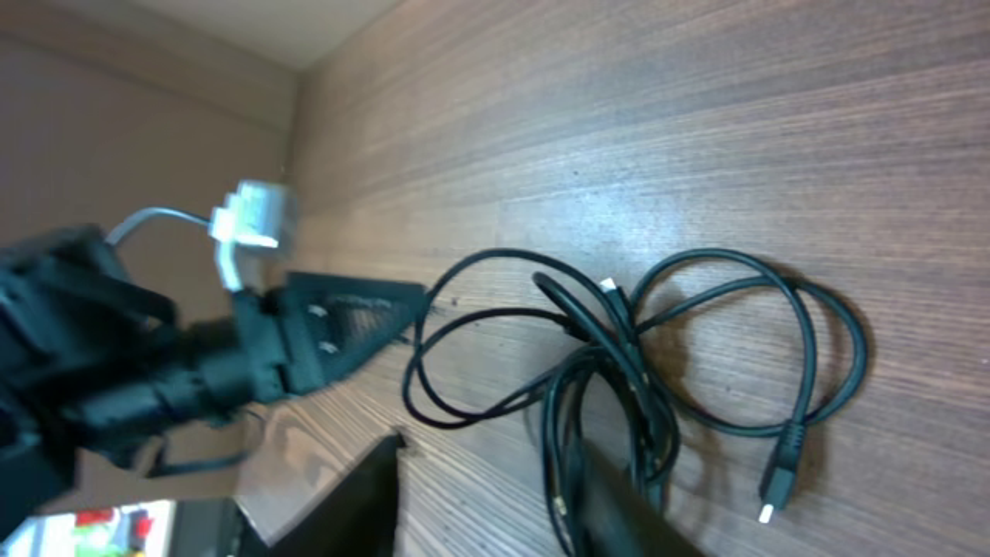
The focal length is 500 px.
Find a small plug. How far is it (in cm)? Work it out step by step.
Position in the image: (778, 481)
Opposite edges: (766, 522), (795, 422)
Span in pixels = sqrt((795 - 766)**2 + (522 - 422)**2) = 104 px
True span ~ 5.4 cm
Depth = focal length * true span / span in pixels = 500 * 5.4 / 104 = 26.0 cm
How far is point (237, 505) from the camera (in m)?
0.880
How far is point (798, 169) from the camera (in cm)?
27.1
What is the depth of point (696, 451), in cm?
29.2
